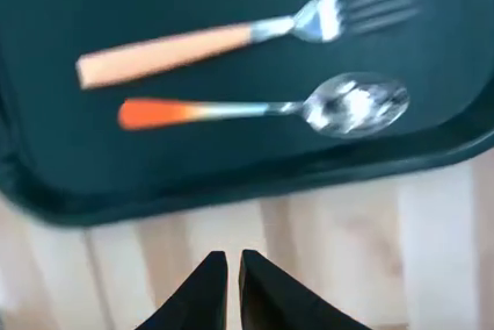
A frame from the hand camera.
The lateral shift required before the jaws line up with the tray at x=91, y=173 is 3 inches left.
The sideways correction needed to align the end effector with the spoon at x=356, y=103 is 3 inches right.
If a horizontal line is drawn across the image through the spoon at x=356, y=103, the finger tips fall below it.
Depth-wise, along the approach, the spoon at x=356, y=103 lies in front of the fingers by 5 inches.
